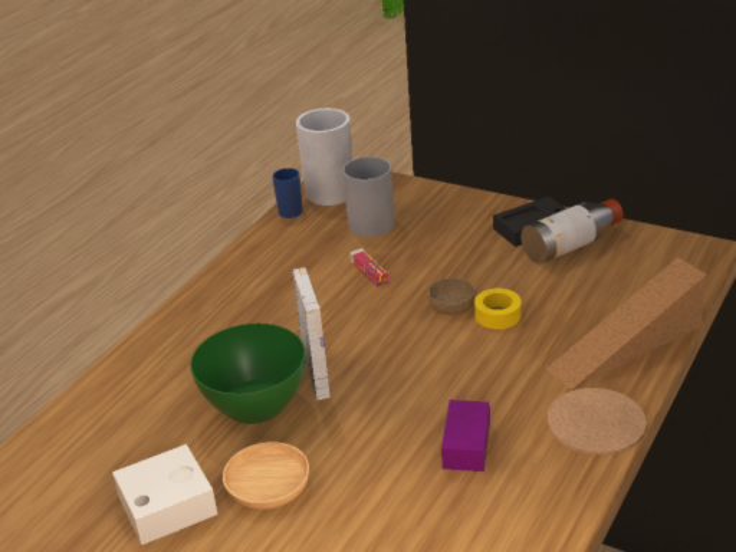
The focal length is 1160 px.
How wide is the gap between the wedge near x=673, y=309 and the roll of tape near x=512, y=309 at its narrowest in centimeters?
7.9
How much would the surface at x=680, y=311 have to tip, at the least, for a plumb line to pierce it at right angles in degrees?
90
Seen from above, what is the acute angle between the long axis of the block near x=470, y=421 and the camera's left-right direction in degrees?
80
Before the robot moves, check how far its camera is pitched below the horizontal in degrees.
34
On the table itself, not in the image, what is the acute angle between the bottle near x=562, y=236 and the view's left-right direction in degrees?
32
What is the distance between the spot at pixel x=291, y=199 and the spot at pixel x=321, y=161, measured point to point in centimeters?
6.1
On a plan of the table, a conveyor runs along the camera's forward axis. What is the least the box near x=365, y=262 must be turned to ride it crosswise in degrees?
61
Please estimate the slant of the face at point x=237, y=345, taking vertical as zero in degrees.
19
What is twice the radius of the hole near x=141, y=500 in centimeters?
1.4
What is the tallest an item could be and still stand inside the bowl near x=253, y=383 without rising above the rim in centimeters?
5.5
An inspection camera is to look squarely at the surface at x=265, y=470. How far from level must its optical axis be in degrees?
90
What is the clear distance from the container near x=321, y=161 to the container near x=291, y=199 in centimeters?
1.5
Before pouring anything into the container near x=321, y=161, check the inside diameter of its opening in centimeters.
5.9
